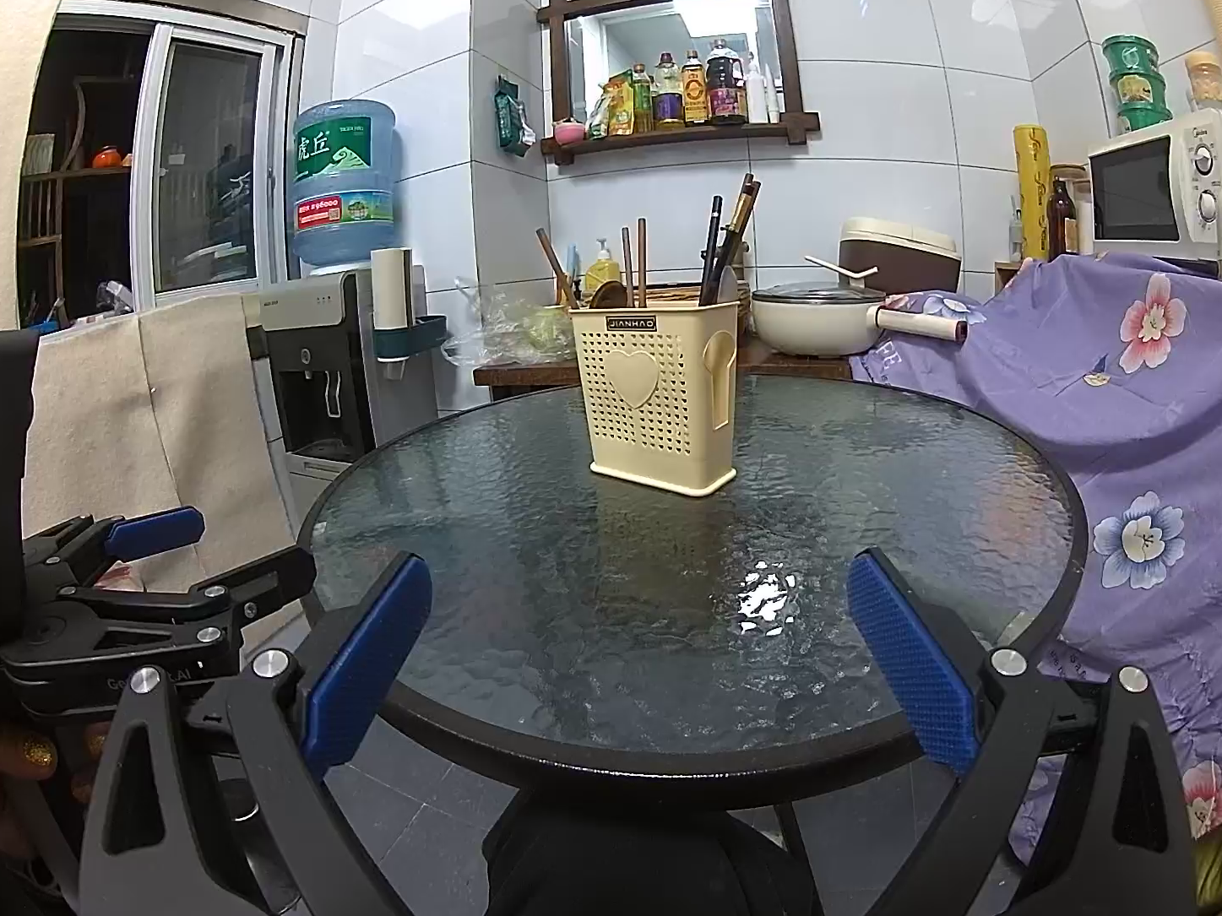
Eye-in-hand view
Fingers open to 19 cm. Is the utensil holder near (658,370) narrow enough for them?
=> Yes.
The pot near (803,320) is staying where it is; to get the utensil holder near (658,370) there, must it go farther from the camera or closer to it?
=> Farther.
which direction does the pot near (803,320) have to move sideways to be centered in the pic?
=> Left.
